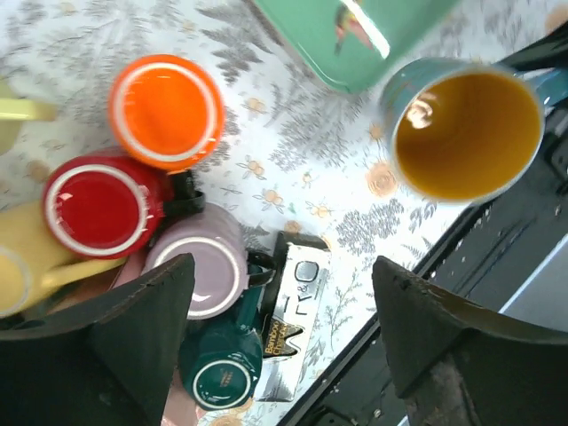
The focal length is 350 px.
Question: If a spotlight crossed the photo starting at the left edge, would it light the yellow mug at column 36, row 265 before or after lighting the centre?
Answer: before

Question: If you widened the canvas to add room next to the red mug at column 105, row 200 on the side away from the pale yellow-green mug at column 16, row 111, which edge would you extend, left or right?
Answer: right

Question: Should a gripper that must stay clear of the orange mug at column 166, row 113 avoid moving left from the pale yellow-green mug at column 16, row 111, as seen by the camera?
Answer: no

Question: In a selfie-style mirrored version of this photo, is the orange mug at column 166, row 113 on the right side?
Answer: yes

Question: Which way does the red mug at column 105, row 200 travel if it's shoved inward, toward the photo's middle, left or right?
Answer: right

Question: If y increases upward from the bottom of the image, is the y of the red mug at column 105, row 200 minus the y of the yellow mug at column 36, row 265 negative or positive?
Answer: positive

